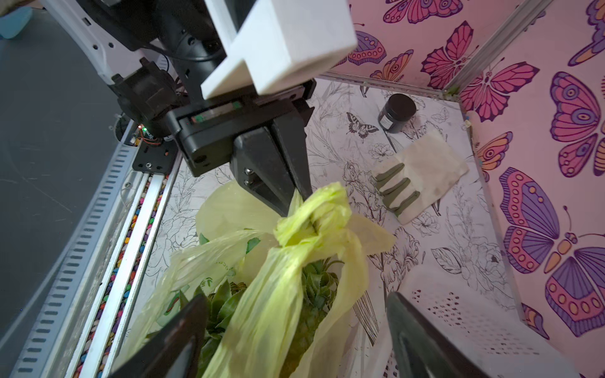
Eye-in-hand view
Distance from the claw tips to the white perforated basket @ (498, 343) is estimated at 44.7 cm.
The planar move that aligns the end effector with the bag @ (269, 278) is 1.3 cm to the left and 1.1 cm up.
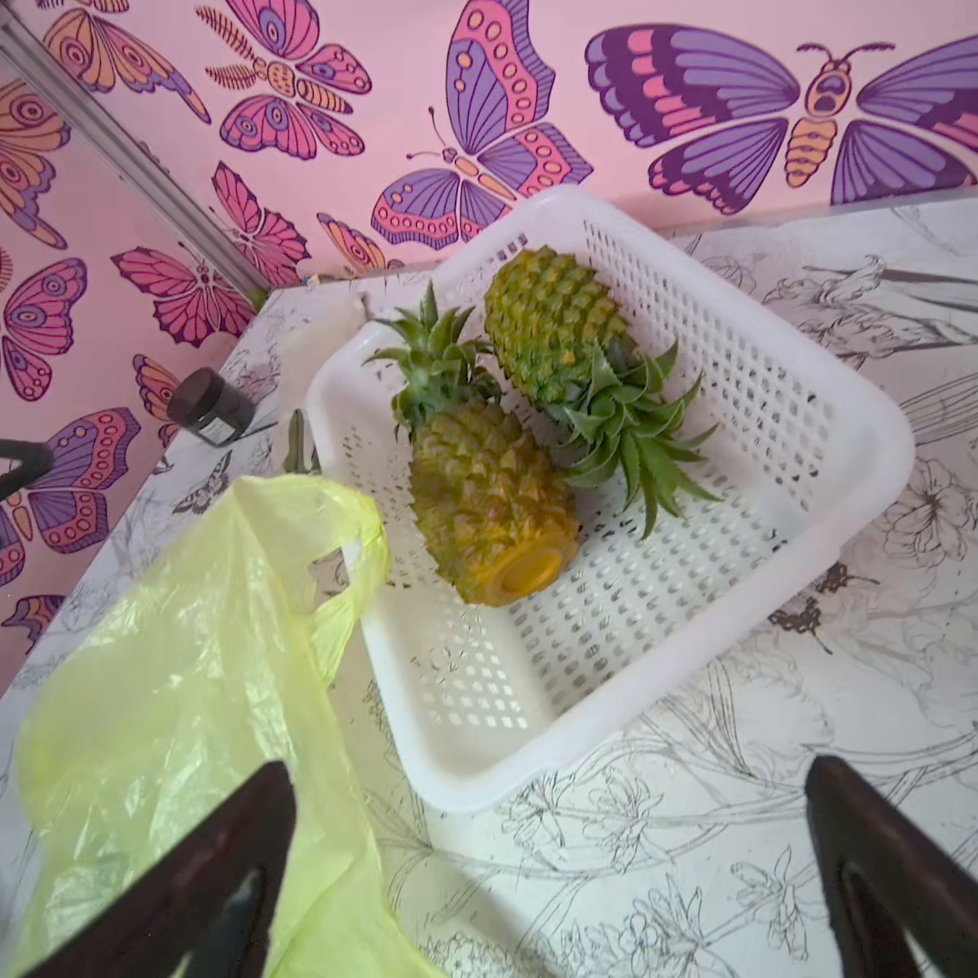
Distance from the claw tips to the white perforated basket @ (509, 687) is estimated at 26.3 cm.
